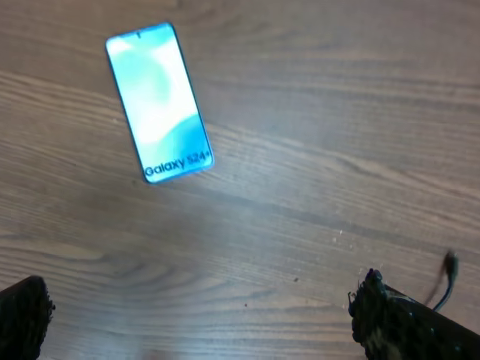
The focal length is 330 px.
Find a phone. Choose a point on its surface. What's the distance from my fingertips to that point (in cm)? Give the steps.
Where the fingertips would meet: at (204, 295), depth ~ 9.5 cm
Phone: at (174, 151), depth ~ 33.7 cm
Forward = object depth - fingertip depth = 33.7 - 9.5 = 24.2 cm
Right of the fingertips ~ -3.4 cm
Down from the fingertips ~ -6.4 cm
Distance = sqrt(forward**2 + right**2 + down**2) = sqrt(24.2**2 + (-3.4)**2 + (-6.4)**2) = 25.3 cm
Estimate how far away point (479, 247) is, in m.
0.369
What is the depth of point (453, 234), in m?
0.367
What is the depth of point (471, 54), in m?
0.367
